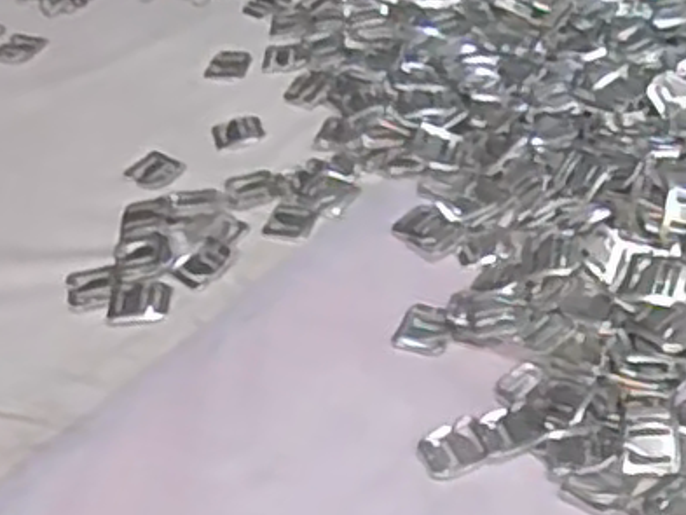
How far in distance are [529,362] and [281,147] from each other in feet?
0.87

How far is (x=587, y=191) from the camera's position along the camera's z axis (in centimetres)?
64.0

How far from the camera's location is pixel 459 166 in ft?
2.31

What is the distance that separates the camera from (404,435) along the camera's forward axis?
56.2 centimetres

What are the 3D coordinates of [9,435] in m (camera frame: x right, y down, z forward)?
(-0.180, 0.099, 0.621)

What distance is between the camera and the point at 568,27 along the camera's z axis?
778 millimetres

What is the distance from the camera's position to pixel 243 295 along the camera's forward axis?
667mm

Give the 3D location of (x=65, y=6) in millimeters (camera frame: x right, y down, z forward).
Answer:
(-221, -203, 947)

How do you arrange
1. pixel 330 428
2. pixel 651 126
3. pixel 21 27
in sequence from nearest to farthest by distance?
pixel 330 428 < pixel 651 126 < pixel 21 27

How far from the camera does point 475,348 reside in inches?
23.42

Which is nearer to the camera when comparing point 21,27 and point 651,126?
point 651,126

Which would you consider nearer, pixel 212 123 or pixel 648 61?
pixel 648 61

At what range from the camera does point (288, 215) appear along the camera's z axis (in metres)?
0.71

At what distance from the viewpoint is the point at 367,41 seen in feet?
2.69

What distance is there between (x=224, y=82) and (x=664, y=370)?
421mm

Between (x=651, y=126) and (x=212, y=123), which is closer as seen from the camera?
(x=651, y=126)

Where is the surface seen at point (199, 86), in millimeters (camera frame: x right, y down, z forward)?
(-101, -124, 827)

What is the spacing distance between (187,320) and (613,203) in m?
0.26

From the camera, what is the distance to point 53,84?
34.23 inches

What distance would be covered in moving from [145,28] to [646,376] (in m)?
0.54

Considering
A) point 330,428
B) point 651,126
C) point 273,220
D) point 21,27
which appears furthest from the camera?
point 21,27

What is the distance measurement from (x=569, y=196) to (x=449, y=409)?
162 millimetres

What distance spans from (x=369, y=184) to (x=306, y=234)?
0.187 feet
